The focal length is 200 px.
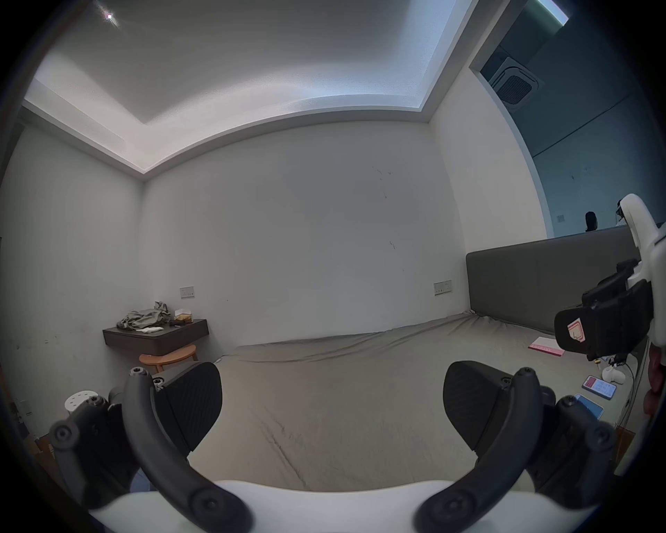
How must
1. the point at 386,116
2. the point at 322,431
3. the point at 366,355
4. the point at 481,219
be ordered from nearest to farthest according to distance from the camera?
the point at 322,431 → the point at 366,355 → the point at 481,219 → the point at 386,116

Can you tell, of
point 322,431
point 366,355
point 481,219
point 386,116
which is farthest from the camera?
point 386,116

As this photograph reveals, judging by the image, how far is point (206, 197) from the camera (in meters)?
1.479

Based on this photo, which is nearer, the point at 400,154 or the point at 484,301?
the point at 484,301

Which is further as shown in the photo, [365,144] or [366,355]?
[365,144]

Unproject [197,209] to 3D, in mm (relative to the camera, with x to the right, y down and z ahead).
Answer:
(-1239, -524, 1473)

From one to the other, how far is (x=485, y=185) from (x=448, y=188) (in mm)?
433

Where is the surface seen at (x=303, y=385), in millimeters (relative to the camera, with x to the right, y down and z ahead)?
(-138, 551, 804)

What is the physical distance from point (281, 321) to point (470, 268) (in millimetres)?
1577

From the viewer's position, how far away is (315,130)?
4.938 ft

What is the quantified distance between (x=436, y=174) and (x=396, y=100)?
856 millimetres

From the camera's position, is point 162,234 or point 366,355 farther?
point 162,234

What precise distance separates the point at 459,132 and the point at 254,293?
83.61 inches

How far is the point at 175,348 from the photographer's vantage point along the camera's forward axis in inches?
39.07

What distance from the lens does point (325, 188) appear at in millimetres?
1486

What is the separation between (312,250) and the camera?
4.817 feet

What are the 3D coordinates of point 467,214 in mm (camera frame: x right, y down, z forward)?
(1111, -438, 1351)

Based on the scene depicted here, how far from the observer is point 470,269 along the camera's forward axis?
1.364m

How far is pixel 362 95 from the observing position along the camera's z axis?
4.617ft

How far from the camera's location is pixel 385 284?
145.6 cm

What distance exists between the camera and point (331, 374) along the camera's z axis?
2.908 feet

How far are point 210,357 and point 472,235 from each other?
2481 millimetres

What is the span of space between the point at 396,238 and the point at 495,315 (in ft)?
3.168
